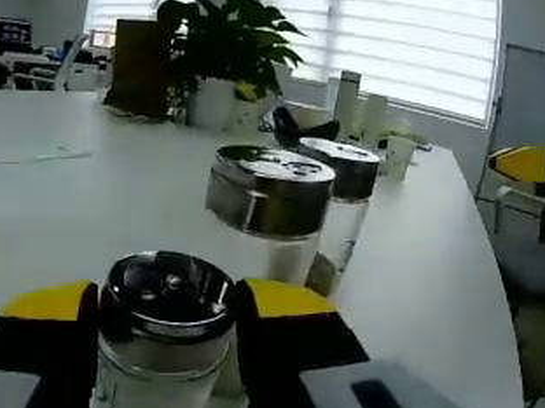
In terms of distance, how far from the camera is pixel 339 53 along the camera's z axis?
7.471ft

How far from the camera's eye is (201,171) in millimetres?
537

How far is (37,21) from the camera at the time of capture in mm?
3847

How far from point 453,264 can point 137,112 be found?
2.620 ft

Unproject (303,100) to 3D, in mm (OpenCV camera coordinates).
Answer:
(221, -687, 2428)

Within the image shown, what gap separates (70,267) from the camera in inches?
9.19

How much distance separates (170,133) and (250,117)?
0.217 meters

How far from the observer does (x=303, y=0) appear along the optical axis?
7.540 ft

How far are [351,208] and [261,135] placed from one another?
0.776 meters

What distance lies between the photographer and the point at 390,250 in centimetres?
40.8

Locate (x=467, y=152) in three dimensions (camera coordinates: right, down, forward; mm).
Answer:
(1198, -229, 1998)

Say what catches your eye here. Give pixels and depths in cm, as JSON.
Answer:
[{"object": "potted plant", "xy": [220, 56], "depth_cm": 82.6}, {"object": "seasoning bottle", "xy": [159, 354], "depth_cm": 9.3}]

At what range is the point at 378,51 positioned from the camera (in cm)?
216.3

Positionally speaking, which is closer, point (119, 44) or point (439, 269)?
point (439, 269)

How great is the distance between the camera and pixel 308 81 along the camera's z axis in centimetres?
238.9

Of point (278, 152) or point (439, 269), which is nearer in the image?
point (278, 152)

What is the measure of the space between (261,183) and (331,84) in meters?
1.740

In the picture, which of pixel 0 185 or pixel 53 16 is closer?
pixel 0 185
